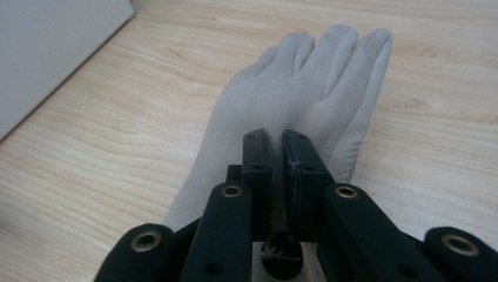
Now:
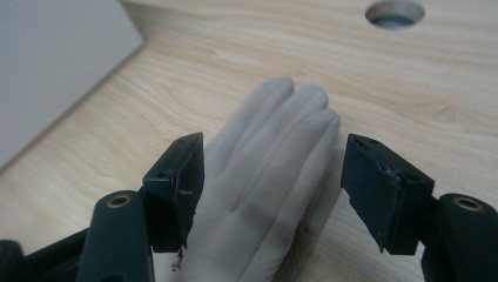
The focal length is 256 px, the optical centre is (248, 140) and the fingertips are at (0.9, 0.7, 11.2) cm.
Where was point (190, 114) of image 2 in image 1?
[208, 71]
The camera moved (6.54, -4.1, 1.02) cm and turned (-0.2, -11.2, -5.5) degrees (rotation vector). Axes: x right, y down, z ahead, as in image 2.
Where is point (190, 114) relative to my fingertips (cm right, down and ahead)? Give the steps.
Same point in image 1: (208, 71)
Lens distortion: small
Without the rotation = (208, 71) rotated by (0.2, 11.2, 5.5) degrees = (265, 70)
Shift in x = 265 - 190 = 75 px
Pixels from centre = 265 - 248 = 17 px
Depth = (focal length * move right - pixels from centre * move ahead) / shift = (256 * 6.54 - 17 * 1.02) / 75 = (1674.24 - 17.34) / 75 = 1656.9 / 75 = 22.1 cm
Right of the camera = (x - centre x) * depth / focal length = (190 - 248) * 22.1 / 256 = -5.0 cm
Down from the camera = (y - centre y) * depth / focal length = (114 - 140) * 22.1 / 256 = -2.2 cm
Offset = (right, down, depth) - fingertips = (-5.0, -2.2, 22.1) - (0.9, 0.7, 11.2) = (-5.9, -2.9, 10.9) cm
Between the fingers? no
